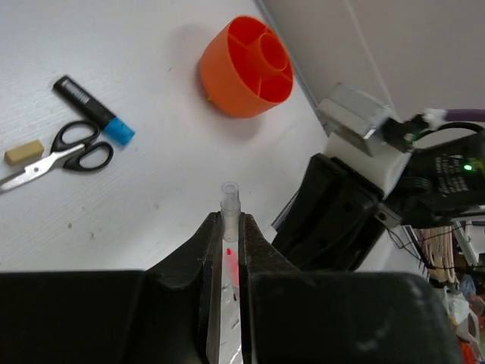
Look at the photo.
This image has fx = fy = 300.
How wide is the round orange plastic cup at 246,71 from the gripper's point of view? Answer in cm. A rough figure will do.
15 cm
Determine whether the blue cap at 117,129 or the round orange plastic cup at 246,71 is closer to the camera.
the blue cap
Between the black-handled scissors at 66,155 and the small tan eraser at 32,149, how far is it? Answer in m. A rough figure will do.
0.04 m
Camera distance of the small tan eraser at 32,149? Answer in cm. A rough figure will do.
31 cm
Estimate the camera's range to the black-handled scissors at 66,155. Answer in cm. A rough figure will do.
34 cm
